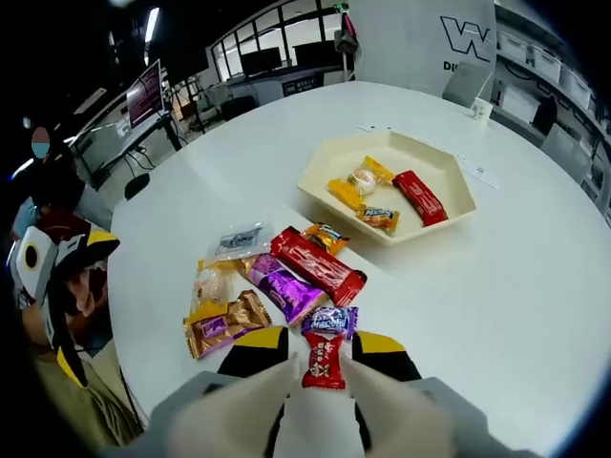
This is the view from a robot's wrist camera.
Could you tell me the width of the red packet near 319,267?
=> 3.0 cm
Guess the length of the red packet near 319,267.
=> 8.9 cm
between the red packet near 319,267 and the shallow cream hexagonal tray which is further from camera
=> The shallow cream hexagonal tray
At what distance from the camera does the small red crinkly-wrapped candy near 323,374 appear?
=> 11.9 cm
